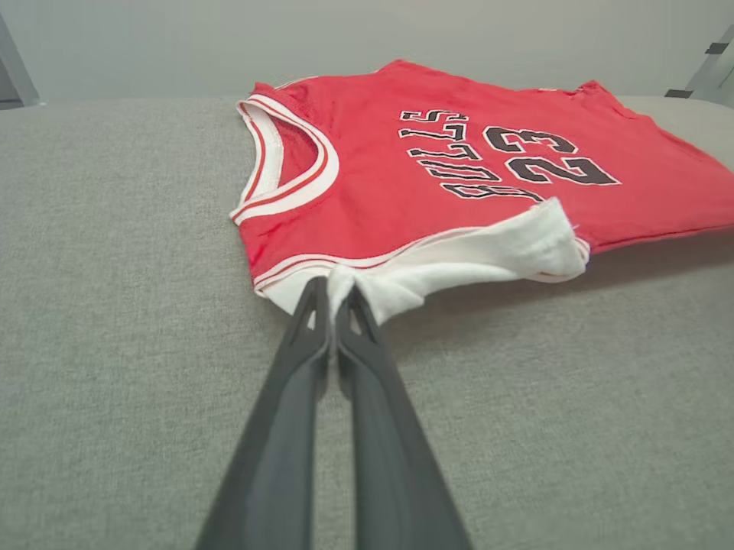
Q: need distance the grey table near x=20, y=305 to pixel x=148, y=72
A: 20 inches.
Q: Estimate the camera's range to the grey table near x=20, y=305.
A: 7 inches.
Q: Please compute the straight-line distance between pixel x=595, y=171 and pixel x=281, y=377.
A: 14 inches.
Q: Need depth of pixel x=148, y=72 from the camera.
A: 21 inches.
